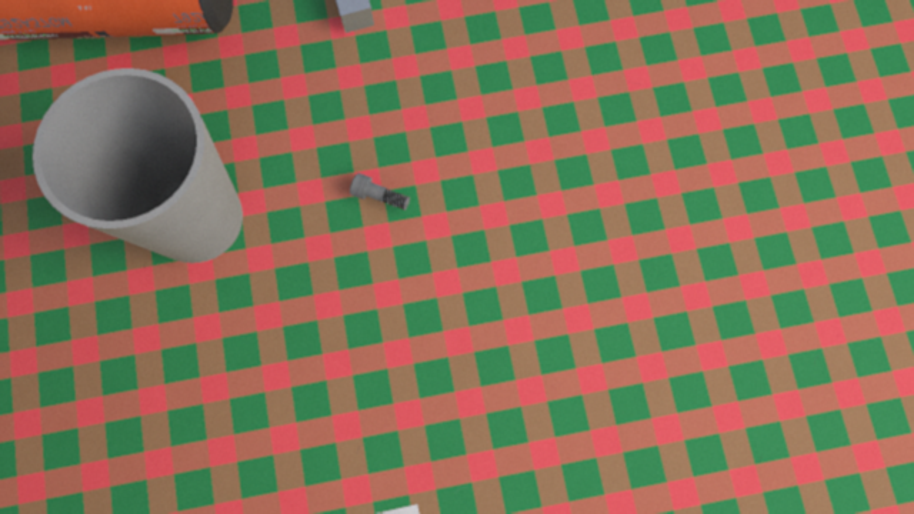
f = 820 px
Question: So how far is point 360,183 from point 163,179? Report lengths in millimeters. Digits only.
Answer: 102

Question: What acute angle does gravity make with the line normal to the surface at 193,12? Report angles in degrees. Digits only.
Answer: 73

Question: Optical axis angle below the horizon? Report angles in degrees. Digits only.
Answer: 76

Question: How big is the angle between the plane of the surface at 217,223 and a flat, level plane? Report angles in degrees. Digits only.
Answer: 84

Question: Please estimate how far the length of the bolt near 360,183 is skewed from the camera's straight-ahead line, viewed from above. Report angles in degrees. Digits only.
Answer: 68

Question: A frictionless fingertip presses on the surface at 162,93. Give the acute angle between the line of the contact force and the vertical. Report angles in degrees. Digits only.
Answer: 84

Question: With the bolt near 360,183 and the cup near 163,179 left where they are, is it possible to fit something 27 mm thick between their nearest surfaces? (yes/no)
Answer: yes

